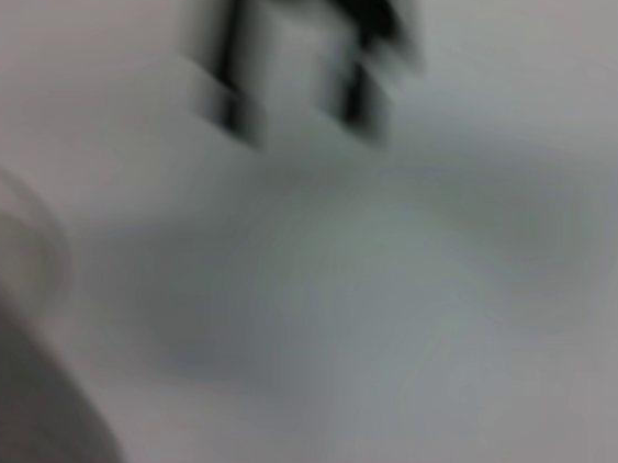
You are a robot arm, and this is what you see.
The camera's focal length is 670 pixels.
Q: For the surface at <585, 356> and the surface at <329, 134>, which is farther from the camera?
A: the surface at <329, 134>
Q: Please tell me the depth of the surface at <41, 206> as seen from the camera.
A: about 16.4 inches
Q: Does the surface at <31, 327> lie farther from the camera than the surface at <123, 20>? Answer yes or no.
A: no
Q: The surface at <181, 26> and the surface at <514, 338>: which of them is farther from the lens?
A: the surface at <181, 26>
